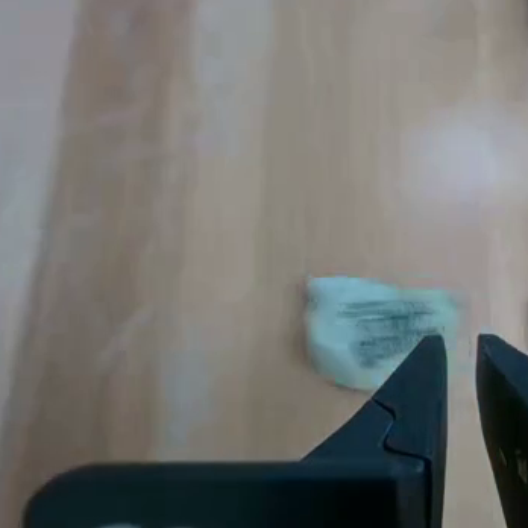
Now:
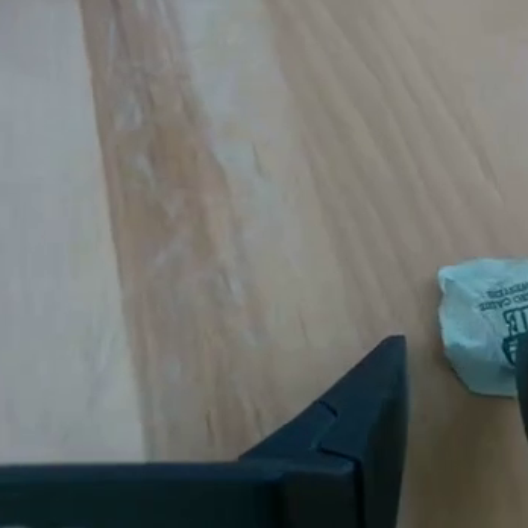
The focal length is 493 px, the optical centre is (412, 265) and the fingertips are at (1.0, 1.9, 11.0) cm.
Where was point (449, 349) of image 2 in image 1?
[314, 346]
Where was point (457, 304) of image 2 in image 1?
[324, 310]
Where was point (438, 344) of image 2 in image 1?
[301, 340]
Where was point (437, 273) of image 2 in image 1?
[308, 282]
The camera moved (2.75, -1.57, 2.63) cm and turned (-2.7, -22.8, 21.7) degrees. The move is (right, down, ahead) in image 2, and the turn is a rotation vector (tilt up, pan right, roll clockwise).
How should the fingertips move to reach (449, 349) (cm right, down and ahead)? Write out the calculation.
Same point in image 1: (314, 346)
Lens distortion: small
With the camera's turn undone = (314, 346) rotated by (2.7, 22.8, -21.7) degrees = (541, 317)
Disparity in x = 541 - 449 = 92 px
Pixels from centre = 541 - 412 = 129 px
Depth = (focal length × move right - pixels from centre × move ahead) / disparity = (493 × 2.75 - 129 × 2.63) / 92 = (1355.75 - 339.27) / 92 = 1016.48 / 92 = 11.0 cm
Right of the camera = (x - centre x) × depth / focal length = (449 - 412) × 11.0 / 493 = 0.8 cm
Down from the camera = (y - centre y) × depth / focal length = (349 - 265) × 11.0 / 493 = 1.9 cm
Offset = (right, down, depth) - fingertips = (0.8, 1.9, 11.0) - (1.0, 1.9, 11.0) = (-0.2, 0.0, 0.0) cm
Is that point where the fingertips would close? yes
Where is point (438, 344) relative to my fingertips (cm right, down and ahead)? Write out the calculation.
Same point in image 1: (301, 340)
Lens distortion: small
With the camera's turn undone = (301, 340) rotated by (2.7, 22.8, -21.7) degrees = (527, 315)
Disparity in x = 527 - 438 = 89 px
Pixels from centre = 527 - 412 = 115 px
Depth = (focal length × move right - pixels from centre × move ahead) / disparity = (493 × 2.75 - 115 × 2.63) / 89 = (1355.75 - 302.45) / 89 = 1053.3 / 89 = 11.8 cm
Right of the camera = (x - centre x) × depth / focal length = (438 - 412) × 11.8 / 493 = 0.6 cm
Down from the camera = (y - centre y) × depth / focal length = (344 - 265) × 11.8 / 493 = 1.9 cm
Offset = (right, down, depth) - fingertips = (0.6, 1.9, 11.8) - (1.0, 1.9, 11.0) = (-0.4, 0.0, 0.8) cm
Is that point where the fingertips would close? maybe
